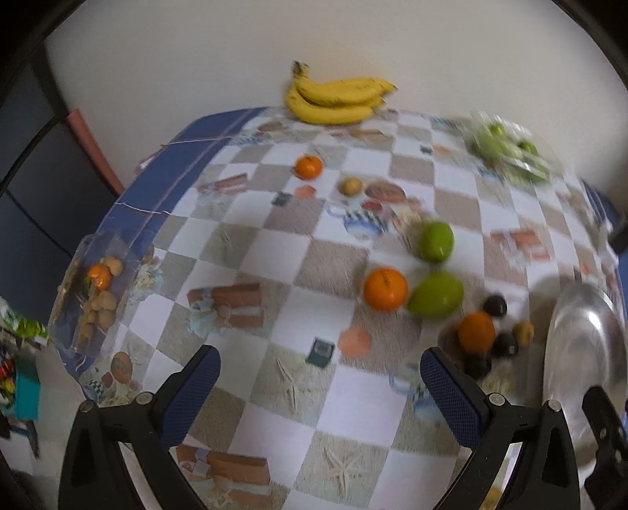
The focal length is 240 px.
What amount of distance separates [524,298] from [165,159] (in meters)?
0.71

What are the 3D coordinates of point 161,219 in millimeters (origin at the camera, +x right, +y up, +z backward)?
(-260, 94, -330)

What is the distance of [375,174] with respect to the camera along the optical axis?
0.31 m

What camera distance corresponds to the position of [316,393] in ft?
0.62

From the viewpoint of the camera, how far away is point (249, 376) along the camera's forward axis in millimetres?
203

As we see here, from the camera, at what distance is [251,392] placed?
0.644 ft

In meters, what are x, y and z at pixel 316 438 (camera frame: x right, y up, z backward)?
(-0.001, -0.137, -0.171)

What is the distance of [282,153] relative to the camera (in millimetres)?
356

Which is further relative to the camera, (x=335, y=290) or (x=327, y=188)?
(x=327, y=188)

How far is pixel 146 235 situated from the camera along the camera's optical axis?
319mm

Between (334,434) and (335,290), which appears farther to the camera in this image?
(335,290)

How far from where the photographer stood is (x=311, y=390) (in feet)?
0.63

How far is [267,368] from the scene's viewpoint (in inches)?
8.08

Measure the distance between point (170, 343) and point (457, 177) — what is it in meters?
0.43

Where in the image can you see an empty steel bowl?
[585, 353]

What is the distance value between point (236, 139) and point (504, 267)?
19.84 inches

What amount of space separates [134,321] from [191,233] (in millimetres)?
146

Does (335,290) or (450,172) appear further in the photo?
(450,172)
